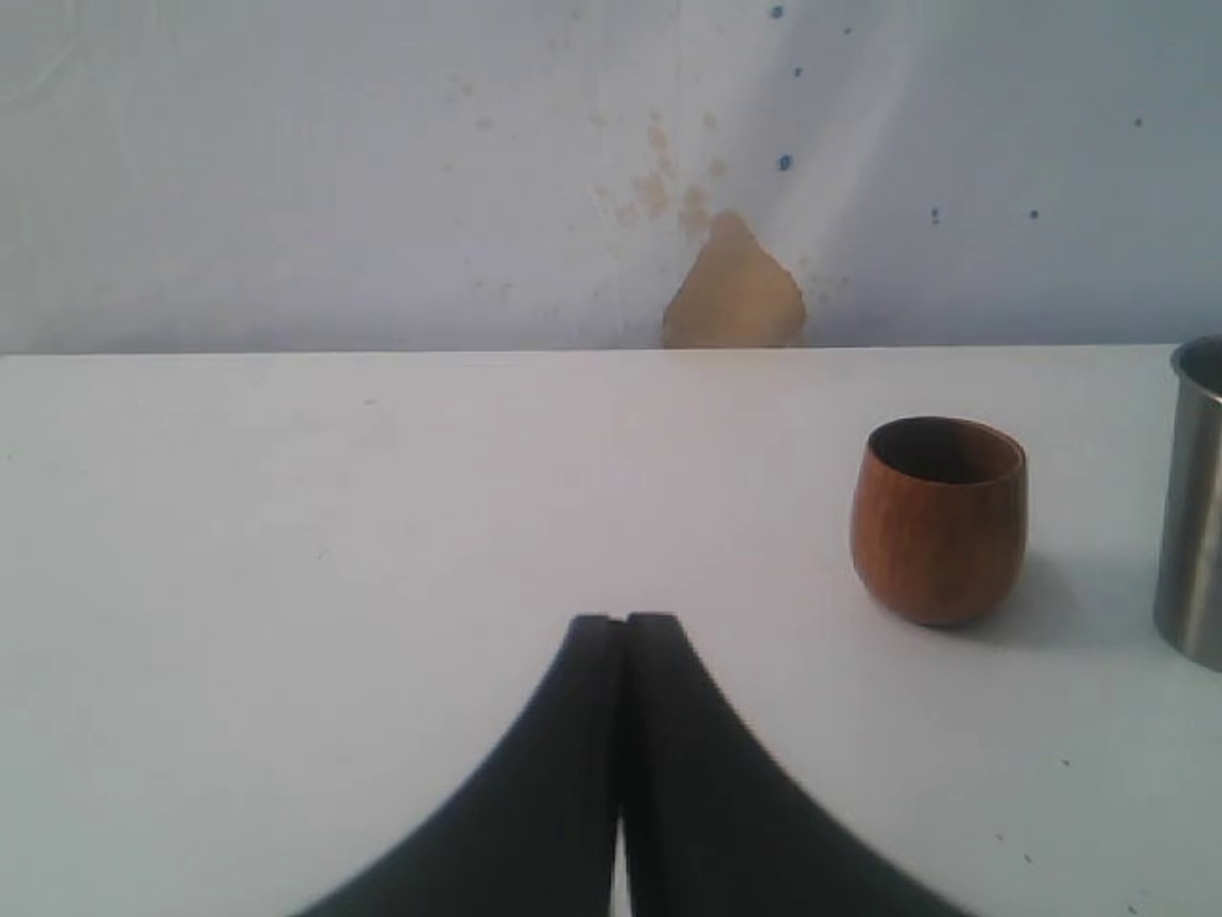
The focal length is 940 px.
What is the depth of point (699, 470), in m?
0.54
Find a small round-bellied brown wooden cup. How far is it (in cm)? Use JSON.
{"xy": [940, 505], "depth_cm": 37.6}
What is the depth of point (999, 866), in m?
0.32
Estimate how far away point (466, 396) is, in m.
0.65
